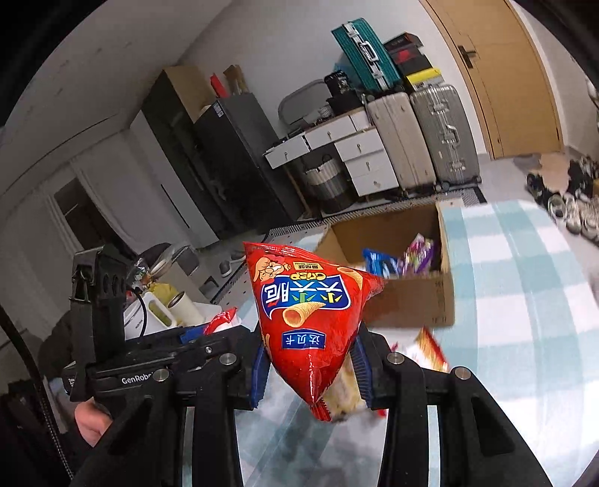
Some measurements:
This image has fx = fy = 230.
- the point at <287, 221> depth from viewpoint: 262 cm
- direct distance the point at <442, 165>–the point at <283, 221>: 180 cm
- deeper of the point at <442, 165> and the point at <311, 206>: the point at <311, 206>
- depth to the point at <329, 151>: 230 cm
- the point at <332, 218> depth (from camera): 228 cm
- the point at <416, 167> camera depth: 170 cm
